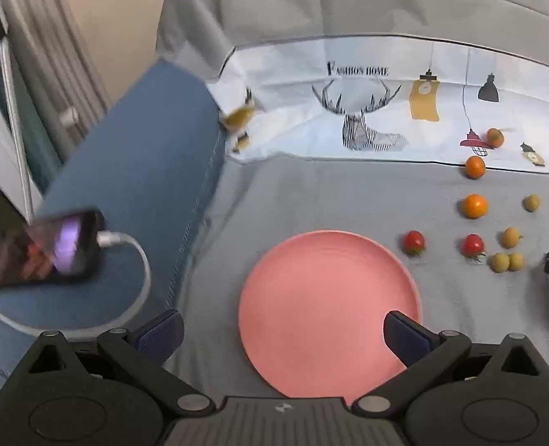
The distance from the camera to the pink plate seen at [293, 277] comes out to 14.5 inches.
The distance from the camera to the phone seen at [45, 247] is 9.2 inches.
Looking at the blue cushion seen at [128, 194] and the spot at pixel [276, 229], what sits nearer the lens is the blue cushion seen at [128, 194].
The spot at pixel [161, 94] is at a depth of 17.8 inches.
